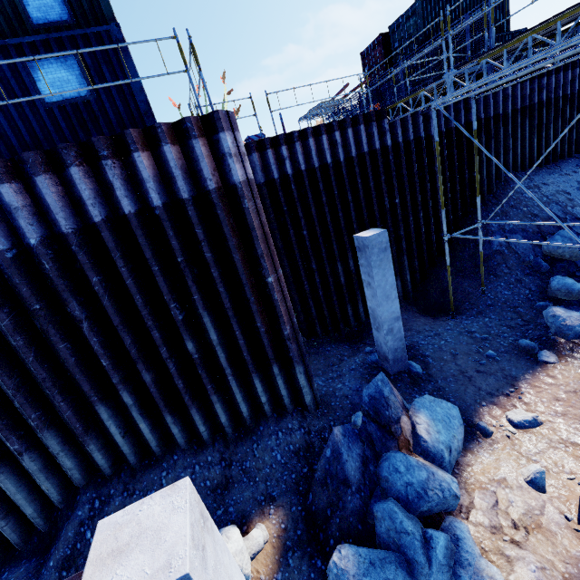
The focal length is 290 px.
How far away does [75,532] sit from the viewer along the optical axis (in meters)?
5.56

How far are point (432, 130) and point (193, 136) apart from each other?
9895 mm

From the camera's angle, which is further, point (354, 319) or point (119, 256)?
point (354, 319)

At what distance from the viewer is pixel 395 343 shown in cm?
821

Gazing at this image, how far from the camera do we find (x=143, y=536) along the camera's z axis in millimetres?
1750

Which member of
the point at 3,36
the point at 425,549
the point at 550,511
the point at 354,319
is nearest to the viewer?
the point at 425,549

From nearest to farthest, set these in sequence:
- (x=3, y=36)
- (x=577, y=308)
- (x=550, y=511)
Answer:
1. (x=550, y=511)
2. (x=3, y=36)
3. (x=577, y=308)

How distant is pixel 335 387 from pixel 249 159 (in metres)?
7.58

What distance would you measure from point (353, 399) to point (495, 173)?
38.9ft

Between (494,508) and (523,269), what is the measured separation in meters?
9.26

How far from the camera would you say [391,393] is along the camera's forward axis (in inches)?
240

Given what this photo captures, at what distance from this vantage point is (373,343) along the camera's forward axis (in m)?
10.7

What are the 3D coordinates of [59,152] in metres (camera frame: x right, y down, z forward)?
(-3.63, -2.16, 4.57)

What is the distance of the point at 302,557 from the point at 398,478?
2273mm

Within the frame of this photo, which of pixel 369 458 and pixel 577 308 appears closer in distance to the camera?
pixel 369 458

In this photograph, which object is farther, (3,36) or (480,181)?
(480,181)

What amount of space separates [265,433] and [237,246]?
444 centimetres

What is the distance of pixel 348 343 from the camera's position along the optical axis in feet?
38.0

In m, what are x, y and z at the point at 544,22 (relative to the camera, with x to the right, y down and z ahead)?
(5.01, -5.28, 5.72)

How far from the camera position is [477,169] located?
943cm

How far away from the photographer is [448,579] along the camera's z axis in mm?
3971

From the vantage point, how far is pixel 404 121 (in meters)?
10.7

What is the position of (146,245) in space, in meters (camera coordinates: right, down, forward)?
(-2.61, -0.81, 5.27)
